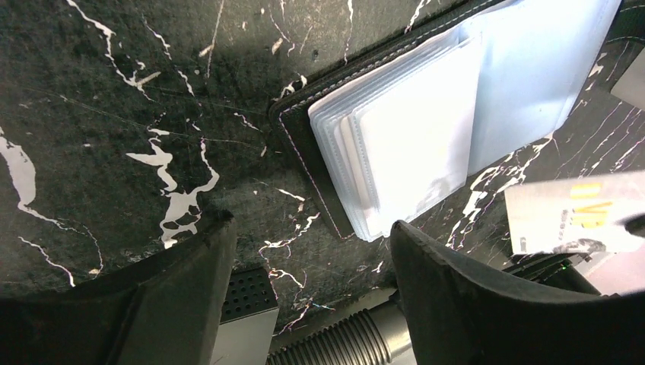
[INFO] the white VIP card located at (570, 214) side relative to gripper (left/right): right
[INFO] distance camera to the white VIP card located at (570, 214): 14.7 centimeters
